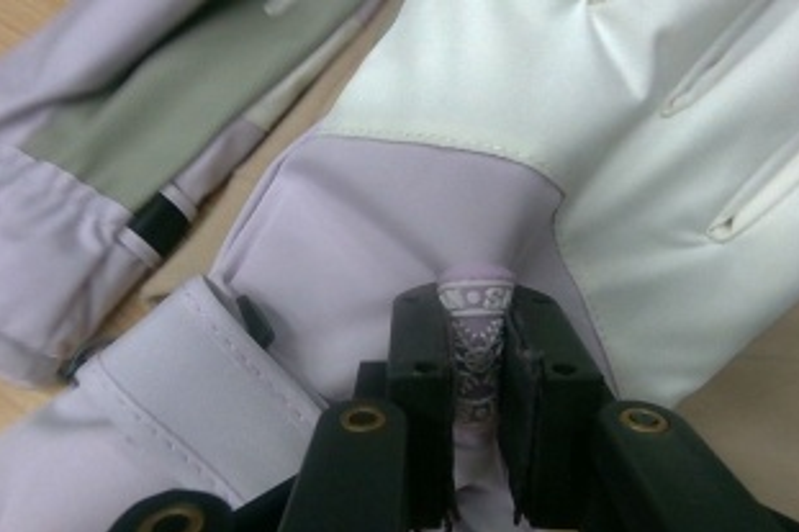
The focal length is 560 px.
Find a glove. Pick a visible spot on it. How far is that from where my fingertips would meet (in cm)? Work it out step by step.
Where the fingertips would meet: pixel (459, 340), depth: about 11.2 cm
Glove: pixel (39, 191), depth: about 18.1 cm
Forward = object depth - fingertip depth = 18.1 - 11.2 = 6.9 cm
Right of the fingertips: about -13.1 cm
Down from the fingertips: about -4.5 cm
Straight-line distance = sqrt(forward^2 + right^2 + down^2) = sqrt(6.9^2 + (-13.1)^2 + (-4.5)^2) = 15.5 cm
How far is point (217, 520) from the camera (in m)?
0.054
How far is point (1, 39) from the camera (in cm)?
25.7
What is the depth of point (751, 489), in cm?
14.7
